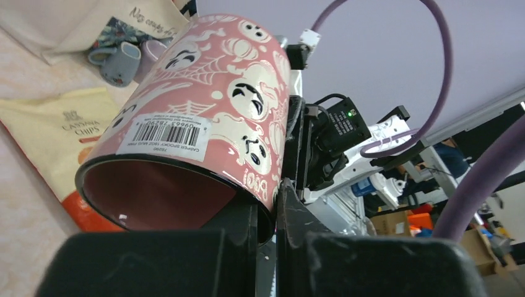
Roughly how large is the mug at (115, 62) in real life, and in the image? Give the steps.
True size ≈ 10.3 cm
Edges: (100, 75), (136, 46)
Size in pixels = √((136 − 100)² + (75 − 46)²) = 46 px
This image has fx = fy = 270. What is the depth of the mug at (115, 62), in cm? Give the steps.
Distance from the camera = focal length × true size ÷ size in pixels = 270 × 10.3 ÷ 46 = 60.5 cm
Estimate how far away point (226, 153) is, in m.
0.104
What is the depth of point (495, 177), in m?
0.082
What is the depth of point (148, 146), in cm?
9.5
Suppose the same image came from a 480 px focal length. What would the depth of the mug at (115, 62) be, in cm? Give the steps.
Distance from the camera = focal length × true size ÷ size in pixels = 480 × 10.3 ÷ 46 = 107.5 cm
